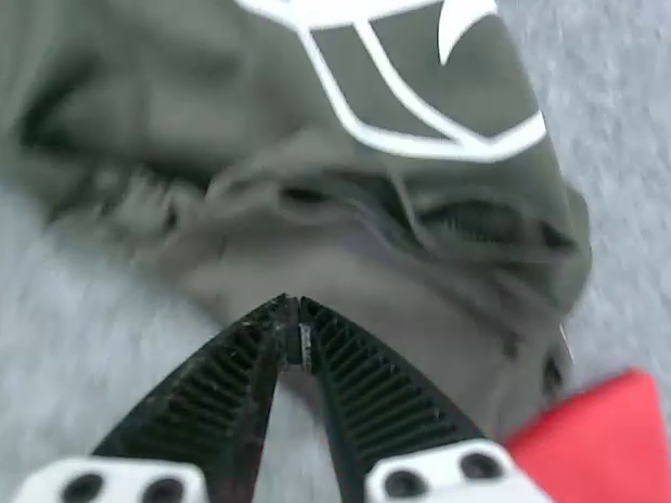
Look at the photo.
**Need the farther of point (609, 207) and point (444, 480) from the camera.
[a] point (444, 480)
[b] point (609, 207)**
b

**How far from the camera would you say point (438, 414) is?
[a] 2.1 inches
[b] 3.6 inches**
b

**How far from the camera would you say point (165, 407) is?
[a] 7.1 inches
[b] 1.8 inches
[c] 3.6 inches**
c

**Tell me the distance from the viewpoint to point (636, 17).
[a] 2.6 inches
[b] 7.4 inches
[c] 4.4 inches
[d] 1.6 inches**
b

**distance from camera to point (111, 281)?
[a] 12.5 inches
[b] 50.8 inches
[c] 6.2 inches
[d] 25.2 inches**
c

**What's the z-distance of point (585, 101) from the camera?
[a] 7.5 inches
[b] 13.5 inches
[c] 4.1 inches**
a

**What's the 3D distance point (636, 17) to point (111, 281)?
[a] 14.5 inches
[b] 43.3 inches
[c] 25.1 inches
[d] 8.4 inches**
d

